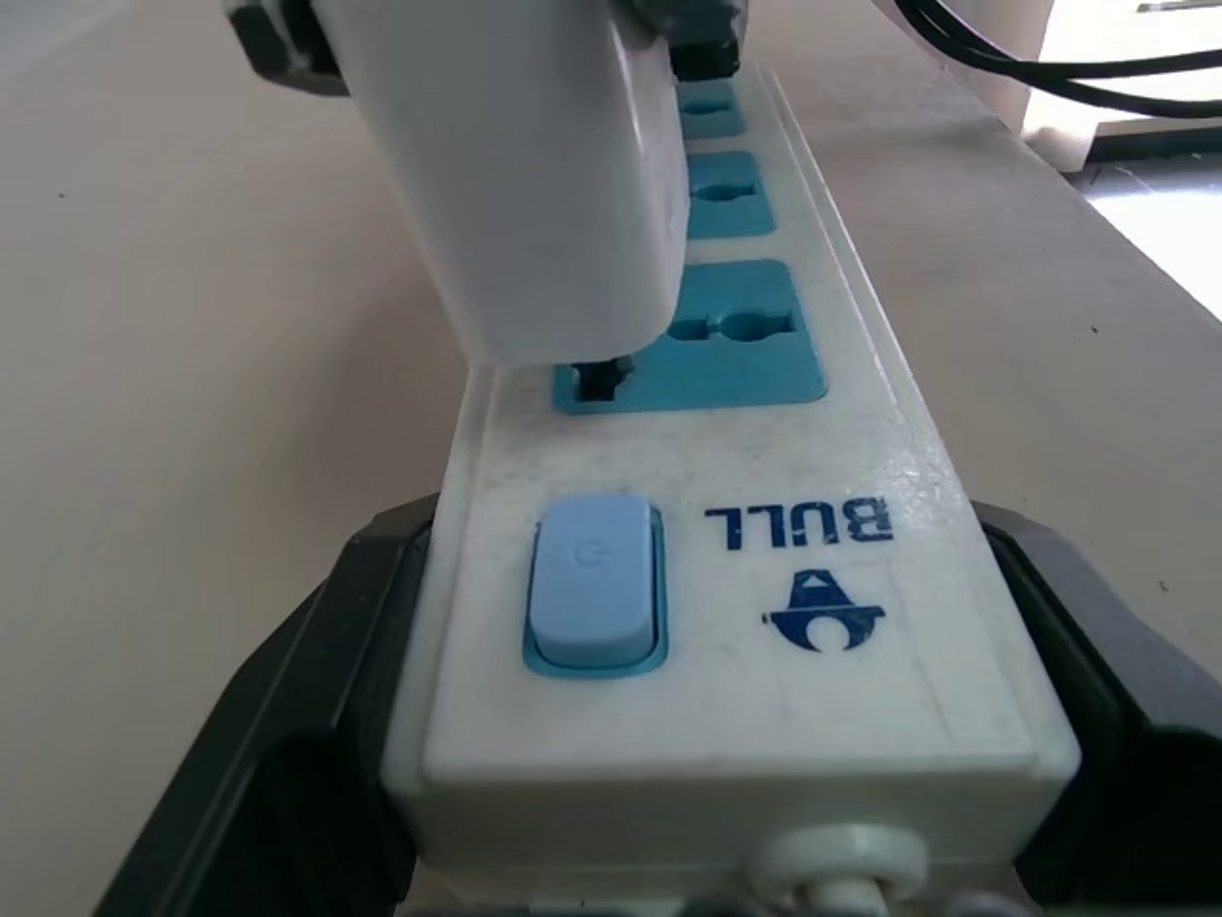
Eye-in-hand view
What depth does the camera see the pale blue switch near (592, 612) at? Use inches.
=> about 2.5 inches
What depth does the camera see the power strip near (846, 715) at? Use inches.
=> about 2.3 inches
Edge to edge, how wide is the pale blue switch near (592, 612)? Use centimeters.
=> about 1.1 centimeters
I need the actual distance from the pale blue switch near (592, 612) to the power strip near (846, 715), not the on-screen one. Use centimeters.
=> about 2.2 centimeters
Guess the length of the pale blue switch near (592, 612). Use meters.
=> about 0.016 meters
